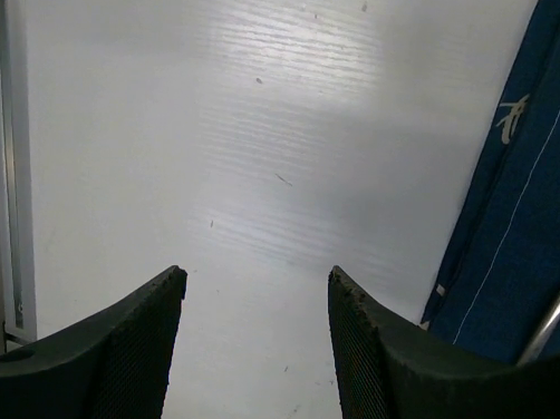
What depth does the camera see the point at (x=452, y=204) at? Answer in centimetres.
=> It's about 23.8 centimetres away.
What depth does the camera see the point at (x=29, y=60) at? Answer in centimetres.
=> It's about 27.4 centimetres away.
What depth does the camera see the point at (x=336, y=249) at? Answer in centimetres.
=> It's about 26.3 centimetres away.
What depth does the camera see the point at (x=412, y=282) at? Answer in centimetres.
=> It's about 25.8 centimetres away.
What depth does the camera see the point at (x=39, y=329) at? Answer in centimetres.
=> It's about 34.8 centimetres away.
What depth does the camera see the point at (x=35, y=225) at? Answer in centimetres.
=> It's about 31.4 centimetres away.
